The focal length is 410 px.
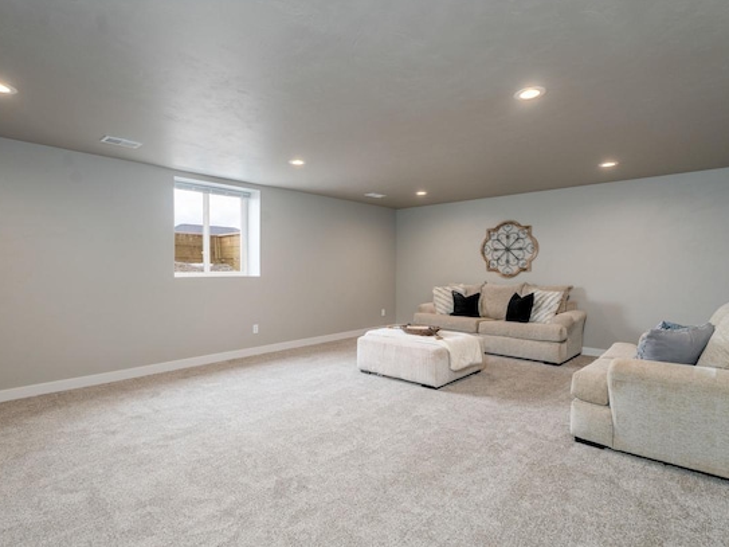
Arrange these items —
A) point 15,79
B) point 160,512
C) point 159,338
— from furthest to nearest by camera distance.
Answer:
1. point 159,338
2. point 15,79
3. point 160,512

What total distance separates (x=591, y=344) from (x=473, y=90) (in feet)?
14.6

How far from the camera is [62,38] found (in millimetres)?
1955

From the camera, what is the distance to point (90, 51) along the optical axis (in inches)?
82.1

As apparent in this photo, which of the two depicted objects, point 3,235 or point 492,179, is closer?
point 3,235

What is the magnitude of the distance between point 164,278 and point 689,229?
6165 millimetres

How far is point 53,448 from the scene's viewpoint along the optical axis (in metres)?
2.57

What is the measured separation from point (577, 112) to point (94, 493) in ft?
12.7

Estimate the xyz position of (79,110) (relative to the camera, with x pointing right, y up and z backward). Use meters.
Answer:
(-2.05, 1.16, -2.86)

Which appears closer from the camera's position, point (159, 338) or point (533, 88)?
point (533, 88)

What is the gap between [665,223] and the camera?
17.0 ft

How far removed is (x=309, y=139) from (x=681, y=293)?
15.6 feet

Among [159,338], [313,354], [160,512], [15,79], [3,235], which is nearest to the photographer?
[160,512]

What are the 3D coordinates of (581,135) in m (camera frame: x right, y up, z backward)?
(1.82, 1.16, -3.54)

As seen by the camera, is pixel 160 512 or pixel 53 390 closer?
pixel 160 512

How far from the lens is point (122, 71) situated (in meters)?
2.31

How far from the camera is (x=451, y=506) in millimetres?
2030

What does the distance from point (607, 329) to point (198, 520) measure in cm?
547

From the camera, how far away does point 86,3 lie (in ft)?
5.61

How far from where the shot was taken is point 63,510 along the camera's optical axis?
192 cm

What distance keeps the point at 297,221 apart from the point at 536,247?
3.55m

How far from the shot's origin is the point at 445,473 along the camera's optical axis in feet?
7.70

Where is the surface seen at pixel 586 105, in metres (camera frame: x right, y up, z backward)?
(1.52, 1.15, -2.90)
